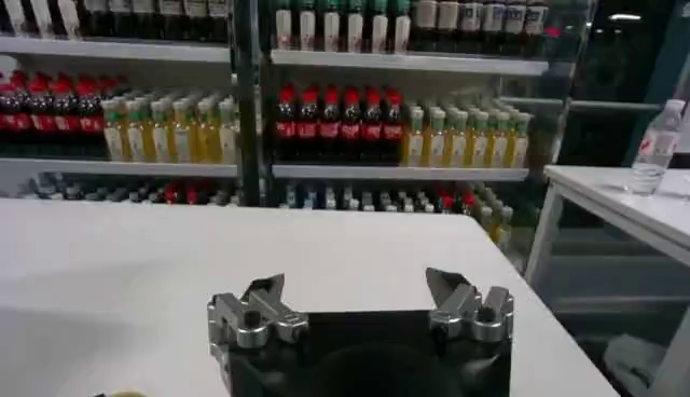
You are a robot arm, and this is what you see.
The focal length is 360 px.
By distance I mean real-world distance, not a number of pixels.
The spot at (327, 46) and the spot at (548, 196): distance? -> 83.6 cm.
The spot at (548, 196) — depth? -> 110.5 cm.
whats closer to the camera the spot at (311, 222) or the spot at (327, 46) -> The spot at (311, 222).
